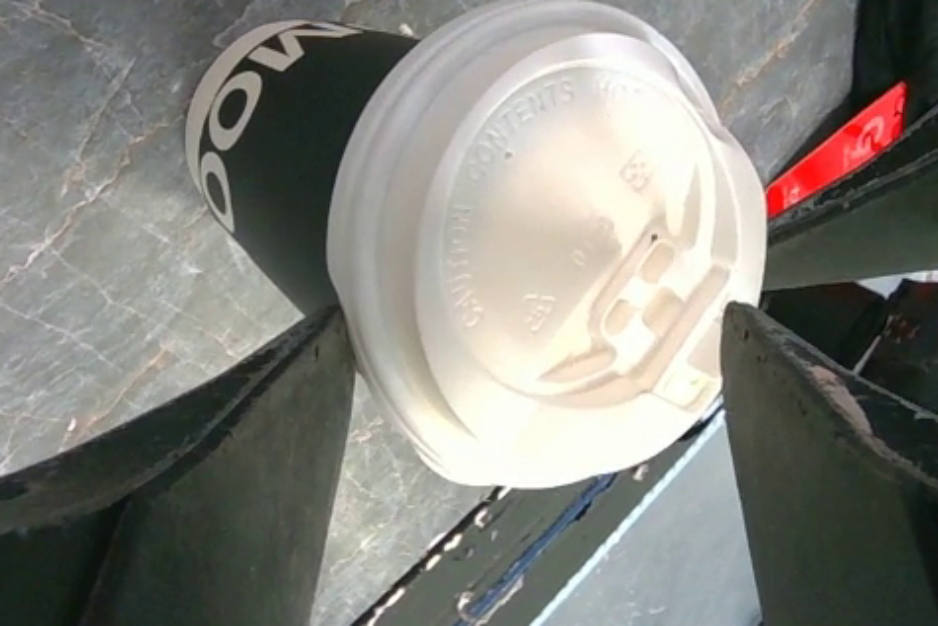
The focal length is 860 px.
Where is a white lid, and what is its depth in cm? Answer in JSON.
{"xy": [546, 220], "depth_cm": 14.1}
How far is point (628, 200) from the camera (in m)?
0.151
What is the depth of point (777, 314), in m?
0.494
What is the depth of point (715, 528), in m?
0.625
